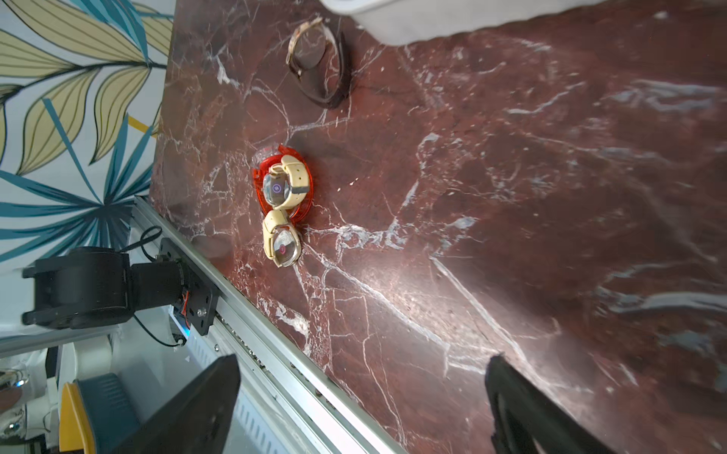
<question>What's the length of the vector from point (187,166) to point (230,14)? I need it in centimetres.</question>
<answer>Estimated: 22.5 cm.</answer>
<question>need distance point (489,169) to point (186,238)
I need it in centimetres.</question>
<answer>It comes to 45.8 cm.</answer>
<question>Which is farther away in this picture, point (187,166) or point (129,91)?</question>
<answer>The farther one is point (129,91).</answer>
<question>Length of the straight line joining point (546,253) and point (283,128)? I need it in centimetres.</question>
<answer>They're about 26.7 cm apart.</answer>
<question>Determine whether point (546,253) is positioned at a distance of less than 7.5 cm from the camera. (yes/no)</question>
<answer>No.</answer>
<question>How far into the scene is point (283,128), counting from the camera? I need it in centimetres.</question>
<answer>Around 29.0 cm.</answer>
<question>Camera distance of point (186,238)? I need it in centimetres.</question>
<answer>Looks like 42.8 cm.</answer>
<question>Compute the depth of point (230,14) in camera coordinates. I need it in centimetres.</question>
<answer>Around 36.0 cm.</answer>
